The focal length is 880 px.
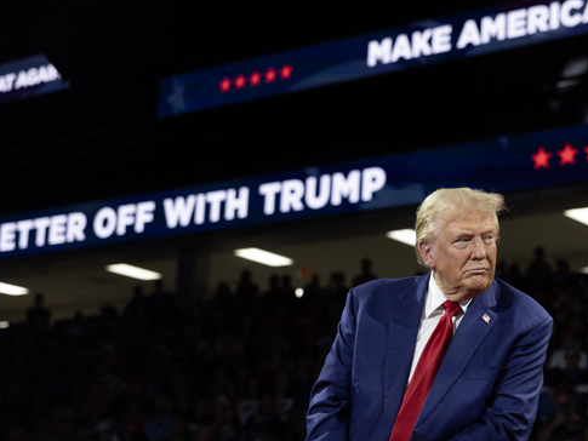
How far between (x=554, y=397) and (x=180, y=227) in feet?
14.8

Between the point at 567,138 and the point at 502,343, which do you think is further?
the point at 567,138

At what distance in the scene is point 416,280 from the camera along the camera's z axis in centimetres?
216

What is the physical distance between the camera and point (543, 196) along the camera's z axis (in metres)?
7.50

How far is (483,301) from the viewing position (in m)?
2.05

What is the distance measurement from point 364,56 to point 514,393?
7126 mm

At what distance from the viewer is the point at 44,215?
10689 mm

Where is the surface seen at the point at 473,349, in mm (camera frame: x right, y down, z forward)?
(405, 292, 1974)

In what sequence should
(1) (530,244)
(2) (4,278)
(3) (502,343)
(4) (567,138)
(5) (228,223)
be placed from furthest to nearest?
(2) (4,278)
(1) (530,244)
(5) (228,223)
(4) (567,138)
(3) (502,343)

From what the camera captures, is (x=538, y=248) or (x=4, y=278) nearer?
(x=538, y=248)

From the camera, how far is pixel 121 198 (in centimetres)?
1020

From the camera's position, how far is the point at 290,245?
11825 millimetres

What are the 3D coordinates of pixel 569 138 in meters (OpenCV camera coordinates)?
(2.40, -0.71, 7.57)

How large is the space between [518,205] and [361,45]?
223 centimetres

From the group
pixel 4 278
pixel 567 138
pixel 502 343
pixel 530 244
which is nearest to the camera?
pixel 502 343

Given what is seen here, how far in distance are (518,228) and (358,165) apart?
10.6 ft

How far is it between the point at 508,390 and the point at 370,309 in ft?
1.24

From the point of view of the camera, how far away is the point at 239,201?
30.4ft

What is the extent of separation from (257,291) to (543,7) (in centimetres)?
518

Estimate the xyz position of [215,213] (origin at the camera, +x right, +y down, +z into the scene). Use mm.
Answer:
(-831, -71, 9446)

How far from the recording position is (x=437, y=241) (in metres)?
2.00

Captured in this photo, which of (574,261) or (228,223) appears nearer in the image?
(228,223)

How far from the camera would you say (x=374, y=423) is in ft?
6.52
